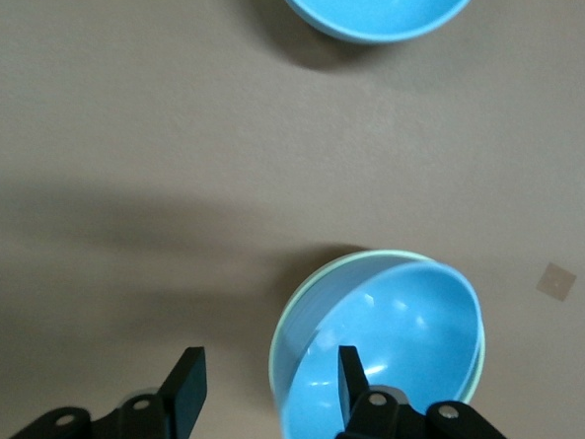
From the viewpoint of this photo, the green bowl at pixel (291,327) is 20.7 centimeters away.
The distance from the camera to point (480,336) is 23.1 centimeters.
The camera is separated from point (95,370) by 26.1 centimeters.
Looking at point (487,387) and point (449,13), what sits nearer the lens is point (449,13).
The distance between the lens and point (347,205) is 26.9 centimeters.
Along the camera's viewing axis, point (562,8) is 26.9 centimeters out.
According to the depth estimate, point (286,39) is 24.7 centimeters from the camera.
